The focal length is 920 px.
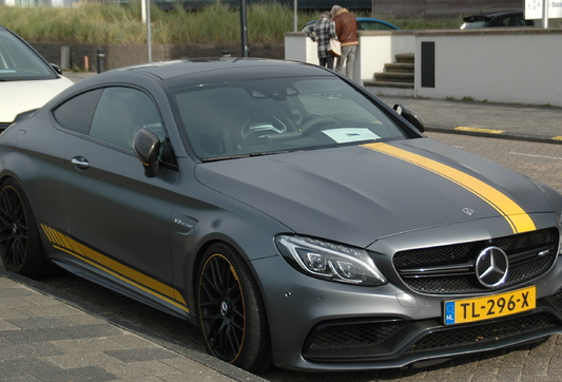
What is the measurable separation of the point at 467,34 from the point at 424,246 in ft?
53.3

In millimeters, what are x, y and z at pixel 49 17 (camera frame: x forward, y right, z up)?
(33337, -8317, 6219)

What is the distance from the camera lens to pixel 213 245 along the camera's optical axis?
4610mm

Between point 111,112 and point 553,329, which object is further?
point 111,112

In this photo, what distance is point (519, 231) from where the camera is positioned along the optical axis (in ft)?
14.4

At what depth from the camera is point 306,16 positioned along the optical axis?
31.2 m

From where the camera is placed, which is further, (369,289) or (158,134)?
(158,134)

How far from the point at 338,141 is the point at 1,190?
2.73m

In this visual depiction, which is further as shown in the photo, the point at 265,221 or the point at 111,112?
the point at 111,112

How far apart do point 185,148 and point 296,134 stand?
0.72 m

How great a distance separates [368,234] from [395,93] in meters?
17.9

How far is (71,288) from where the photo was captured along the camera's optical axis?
653 centimetres

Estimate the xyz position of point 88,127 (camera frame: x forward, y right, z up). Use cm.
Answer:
(612, -127, 42)

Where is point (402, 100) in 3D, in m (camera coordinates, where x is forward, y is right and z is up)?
(20.50, 2.70, 2.00)

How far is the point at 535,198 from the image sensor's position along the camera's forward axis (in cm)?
475

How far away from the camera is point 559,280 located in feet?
14.8

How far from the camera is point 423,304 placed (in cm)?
415

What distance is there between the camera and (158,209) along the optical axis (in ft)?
16.7

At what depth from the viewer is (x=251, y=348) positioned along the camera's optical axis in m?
4.38

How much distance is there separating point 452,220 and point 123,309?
2562mm

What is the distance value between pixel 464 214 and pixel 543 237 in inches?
18.2

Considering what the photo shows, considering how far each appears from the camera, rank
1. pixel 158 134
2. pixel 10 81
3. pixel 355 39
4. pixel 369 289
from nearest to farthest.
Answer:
1. pixel 369 289
2. pixel 158 134
3. pixel 10 81
4. pixel 355 39

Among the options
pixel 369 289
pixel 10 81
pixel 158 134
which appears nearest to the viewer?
pixel 369 289
